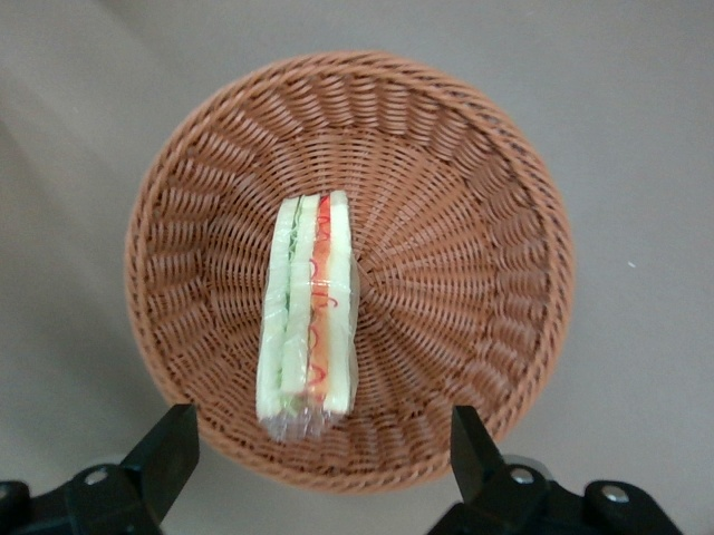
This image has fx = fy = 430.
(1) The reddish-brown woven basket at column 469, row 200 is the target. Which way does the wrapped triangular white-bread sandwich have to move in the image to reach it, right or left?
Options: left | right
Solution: right
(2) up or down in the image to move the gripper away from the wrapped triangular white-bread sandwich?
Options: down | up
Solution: down
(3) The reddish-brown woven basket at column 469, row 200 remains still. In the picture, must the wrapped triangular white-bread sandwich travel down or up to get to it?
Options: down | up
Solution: up
